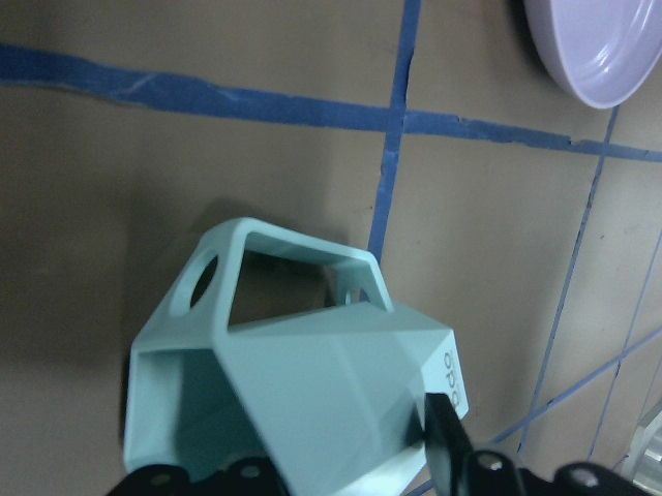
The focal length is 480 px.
From the viewpoint of this photo, the surface at (621, 291) is 510 millimetres away.
Between the surface at (155, 411) and the surface at (305, 422), the object deeper in the scene is the surface at (155, 411).
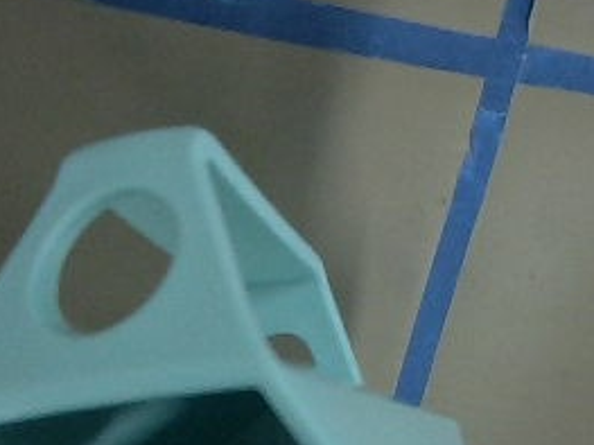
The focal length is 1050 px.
From the viewpoint of this photo, the surface at (378, 184) is 263 millimetres away.
Between the surface at (423, 276) and the surface at (190, 251), the object deeper in the scene is the surface at (423, 276).
